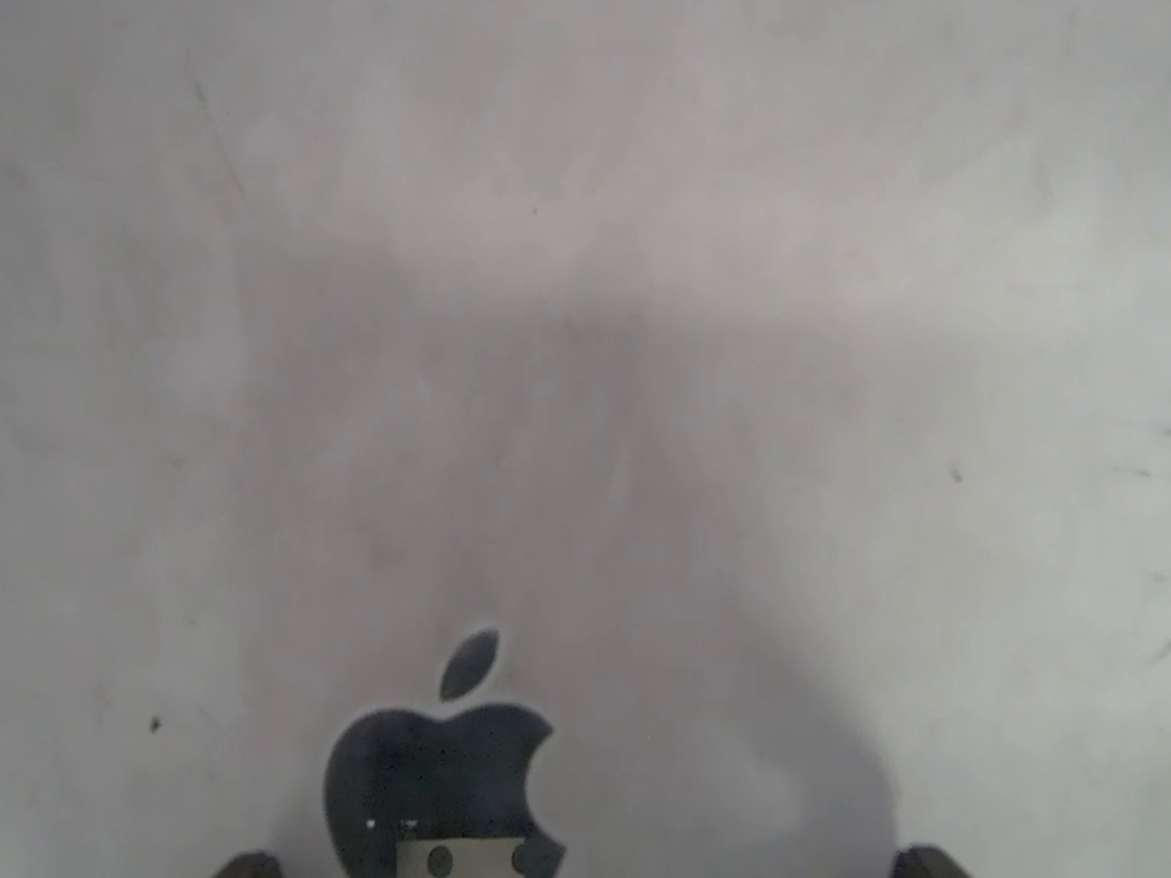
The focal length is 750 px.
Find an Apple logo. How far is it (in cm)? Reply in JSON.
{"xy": [444, 847], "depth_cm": 9.8}
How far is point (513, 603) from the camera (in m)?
0.094
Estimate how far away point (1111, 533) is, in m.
0.096
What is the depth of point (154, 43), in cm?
8.4
